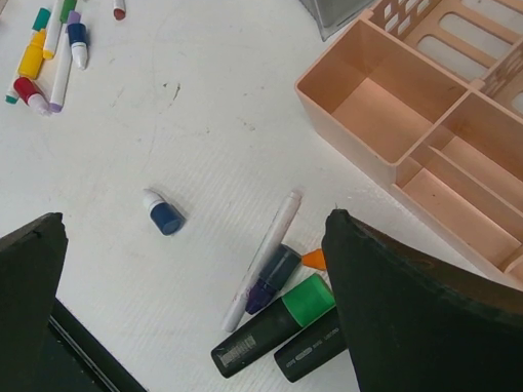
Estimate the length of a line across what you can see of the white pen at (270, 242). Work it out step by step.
Actual span ~ 12.5 cm
Endpoints: (225, 330), (297, 192)
Apparent span = sqrt((297 - 225)**2 + (330 - 192)**2) = 156 px
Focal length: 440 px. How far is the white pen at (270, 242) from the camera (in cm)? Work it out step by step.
Depth = focal length * actual span / apparent span = 440 * 12.5 / 156 = 35.3 cm
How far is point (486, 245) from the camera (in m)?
0.296
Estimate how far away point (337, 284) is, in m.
0.135
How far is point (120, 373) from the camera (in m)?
0.382
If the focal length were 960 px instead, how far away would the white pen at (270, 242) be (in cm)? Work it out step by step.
Depth = focal length * actual span / apparent span = 960 * 12.5 / 156 = 76.9 cm
